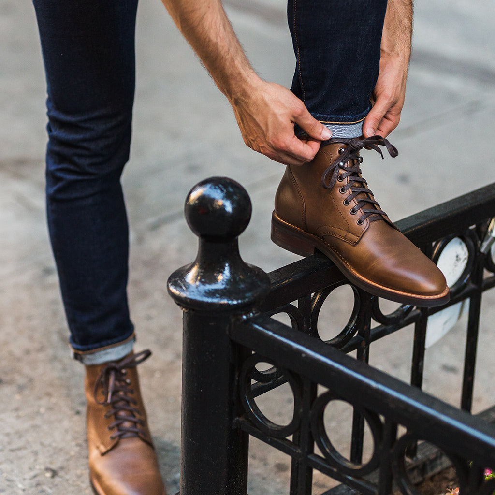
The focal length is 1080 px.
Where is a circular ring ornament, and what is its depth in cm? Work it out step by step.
Position in the image: (331, 449)
Edges: (314, 400), (373, 470)
Size in the image = √((373 - 314)² + (470 - 400)²) = 92 px
Actual size ≈ 11.1 cm
Depth = focal length · actual size / size in the image = 1080 · 11.1 / 92 = 130.3 cm
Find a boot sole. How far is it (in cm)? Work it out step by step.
Position in the image: (314, 242)
Edges: (271, 227), (444, 303)
Size in the image = √((444 - 271)² + (303 - 227)²) = 189 px
Actual size ≈ 27.8 cm
Depth = focal length · actual size / size in the image = 1080 · 27.8 / 189 = 158.9 cm
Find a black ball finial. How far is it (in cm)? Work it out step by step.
Position in the image: (218, 251)
Edges: (217, 311), (219, 177)
Size in the image = √((219 - 217)² + (311 - 177)²) = 134 px
Actual size ≈ 16.7 cm
Depth = focal length · actual size / size in the image = 1080 · 16.7 / 134 = 134.6 cm
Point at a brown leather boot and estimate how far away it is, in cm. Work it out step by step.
Position in the image: (353, 225)
Edges: (292, 166), (431, 305)
Size in the image = √((431 - 292)² + (305 - 166)²) = 197 px
Actual size ≈ 28.8 cm
Depth = focal length · actual size / size in the image = 1080 · 28.8 / 197 = 157.9 cm
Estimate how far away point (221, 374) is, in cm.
138.3
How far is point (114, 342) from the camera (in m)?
1.94
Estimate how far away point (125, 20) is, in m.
1.73
